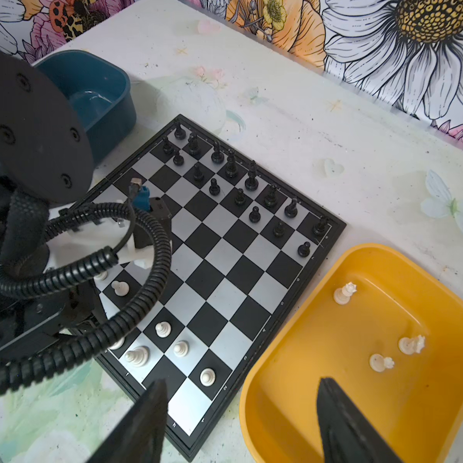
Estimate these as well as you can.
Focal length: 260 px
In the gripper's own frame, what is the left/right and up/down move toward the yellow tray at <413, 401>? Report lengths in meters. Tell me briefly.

Shift 0.19 meters right and 0.18 meters down.

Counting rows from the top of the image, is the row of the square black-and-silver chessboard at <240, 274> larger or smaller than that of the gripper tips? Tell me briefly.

The row number is smaller for the square black-and-silver chessboard at <240, 274>.

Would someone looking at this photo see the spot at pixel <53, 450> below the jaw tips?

Yes.

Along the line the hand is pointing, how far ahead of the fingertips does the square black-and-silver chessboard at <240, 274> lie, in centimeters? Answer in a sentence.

The forward offset of the square black-and-silver chessboard at <240, 274> from the gripper's fingertips along the gripper's pointing direction is 22 centimeters.

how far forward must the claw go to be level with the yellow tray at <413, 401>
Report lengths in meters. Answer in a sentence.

Ignoring sideways offset, the yellow tray at <413, 401> is ahead of the fingertips along the gripper's axis by 0.12 meters.

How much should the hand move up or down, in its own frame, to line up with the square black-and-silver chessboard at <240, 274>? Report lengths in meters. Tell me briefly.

The gripper should go 0.09 meters down.

